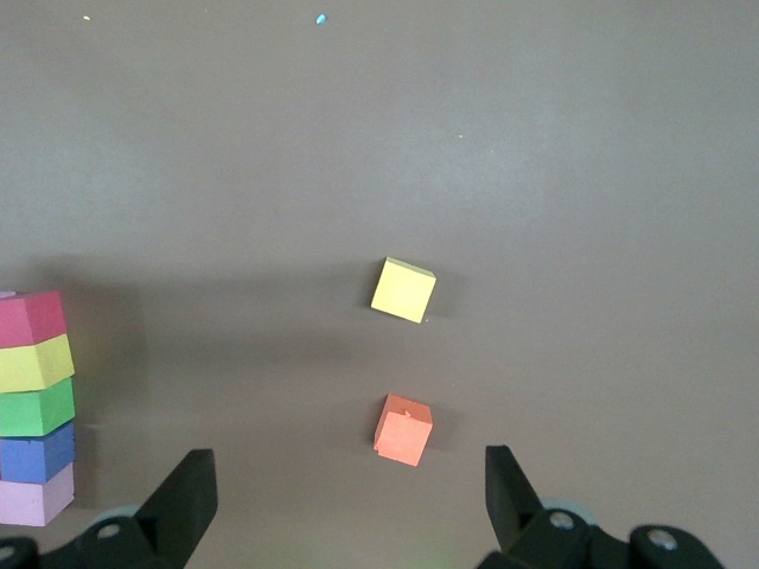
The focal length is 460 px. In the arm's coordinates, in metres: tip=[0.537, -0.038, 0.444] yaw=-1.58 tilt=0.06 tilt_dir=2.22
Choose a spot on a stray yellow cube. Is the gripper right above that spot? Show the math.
Stray yellow cube: at (404, 289)
Going straight down, the gripper lands at: (386, 286)
Offset right in the picture: about 0.022 m
Offset up in the picture: about -0.004 m
Picture right, in the arm's axes = (cos(yaw), sin(yaw)) = (cos(-1.58), sin(-1.58)) = (-0.009, -1.000)
Picture up, in the arm's axes = (-sin(yaw), cos(yaw)) = (1.000, -0.009)
Move = offset right * picture right + offset up * picture up = 0.022 * (-0.009, -1.000) + (-0.004) * (1.000, -0.009) = (-0.004, -0.022) m
New position = tip + move = (0.537, -0.038) + (-0.004, -0.022) = (0.533, -0.060) m
Length of the move = sqrt((-0.004)^2 + (-0.022)^2) = 0.022 m
Lined up (within 0.02 m)? 0.022 >= 0.02, so no
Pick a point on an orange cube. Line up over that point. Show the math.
Orange cube: at (404, 427)
Going straight down, the gripper lands at: (386, 286)
Offset right in the picture: about 0.022 m
Offset up in the picture: about -0.179 m
Picture right, in the arm's axes = (cos(yaw), sin(yaw)) = (cos(-1.58), sin(-1.58)) = (-0.009, -1.000)
Picture up, in the arm's axes = (-sin(yaw), cos(yaw)) = (1.000, -0.009)
Move = offset right * picture right + offset up * picture up = 0.022 * (-0.009, -1.000) + (-0.179) * (1.000, -0.009) = (-0.179, -0.020) m
New position = tip + move = (0.537, -0.038) + (-0.179, -0.020) = (0.358, -0.058) m
Length of the move = sqrt((-0.179)^2 + (-0.020)^2) = 0.180 m
Lined up before moving (within 0.02 m)? 0.180 >= 0.02, so no
